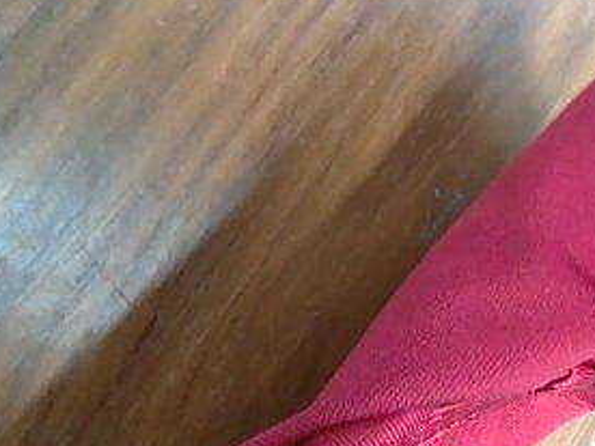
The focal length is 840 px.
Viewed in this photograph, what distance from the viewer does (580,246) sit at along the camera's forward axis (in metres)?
0.113

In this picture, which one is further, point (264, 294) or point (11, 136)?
point (264, 294)

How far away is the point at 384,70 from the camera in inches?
5.41

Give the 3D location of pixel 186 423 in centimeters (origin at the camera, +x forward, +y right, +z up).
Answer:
(12.7, -1.7, -3.0)

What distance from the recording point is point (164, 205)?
4.60 inches

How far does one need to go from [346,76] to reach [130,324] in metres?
0.049

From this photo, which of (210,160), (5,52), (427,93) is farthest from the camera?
(427,93)

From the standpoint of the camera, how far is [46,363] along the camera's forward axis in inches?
4.34

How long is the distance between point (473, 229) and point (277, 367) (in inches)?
1.57

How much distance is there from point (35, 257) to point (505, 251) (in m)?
0.061

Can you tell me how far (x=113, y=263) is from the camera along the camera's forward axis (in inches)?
4.48

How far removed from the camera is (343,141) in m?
0.135

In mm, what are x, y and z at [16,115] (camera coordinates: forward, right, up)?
(102, -31, 12)

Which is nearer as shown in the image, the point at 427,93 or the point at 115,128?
the point at 115,128

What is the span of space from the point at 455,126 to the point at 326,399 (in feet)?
0.203

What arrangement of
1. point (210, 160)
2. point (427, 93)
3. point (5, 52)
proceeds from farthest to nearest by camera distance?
point (427, 93) → point (210, 160) → point (5, 52)

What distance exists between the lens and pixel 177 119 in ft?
0.378

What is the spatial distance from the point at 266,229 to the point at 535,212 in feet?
0.131

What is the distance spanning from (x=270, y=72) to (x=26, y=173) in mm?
37

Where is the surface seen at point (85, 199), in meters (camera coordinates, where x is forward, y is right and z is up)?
(0.109, -0.026, 0.003)

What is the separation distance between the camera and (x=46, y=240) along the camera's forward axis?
107 mm

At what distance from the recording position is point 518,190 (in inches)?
4.71

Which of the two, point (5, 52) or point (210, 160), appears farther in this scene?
point (210, 160)
